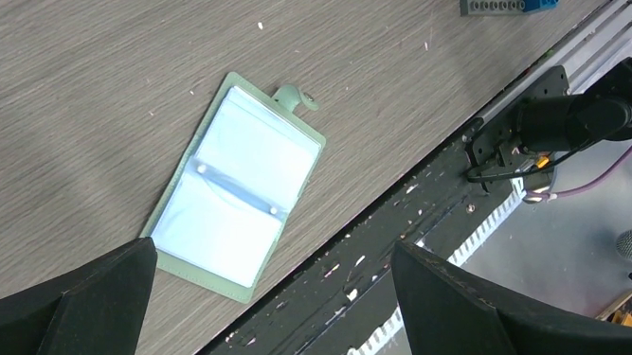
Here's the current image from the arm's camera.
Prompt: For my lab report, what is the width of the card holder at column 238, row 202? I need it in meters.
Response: 0.101 m

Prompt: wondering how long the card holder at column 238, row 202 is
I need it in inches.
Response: 6.8 in

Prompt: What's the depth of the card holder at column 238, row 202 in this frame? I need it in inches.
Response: 12.8 in

